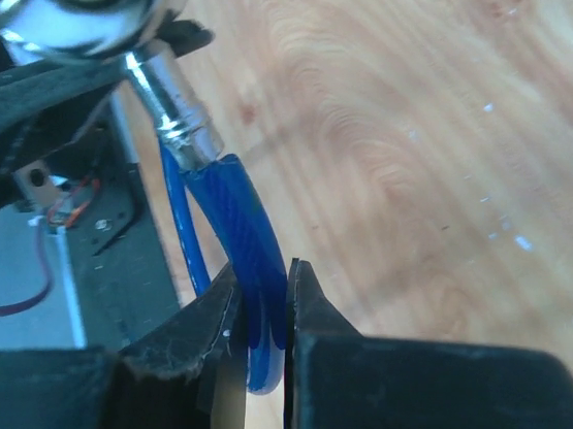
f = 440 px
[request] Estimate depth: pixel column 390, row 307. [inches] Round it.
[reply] I'd say 9 in.
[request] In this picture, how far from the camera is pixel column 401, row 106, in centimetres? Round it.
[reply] The camera is 25 cm from pixel column 401, row 106.
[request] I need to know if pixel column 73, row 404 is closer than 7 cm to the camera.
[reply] yes
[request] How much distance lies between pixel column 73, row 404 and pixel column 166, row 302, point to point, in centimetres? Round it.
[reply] 31 cm
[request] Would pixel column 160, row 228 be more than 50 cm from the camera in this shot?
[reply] no
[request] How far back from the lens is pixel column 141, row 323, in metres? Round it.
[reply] Close to 0.34 m.
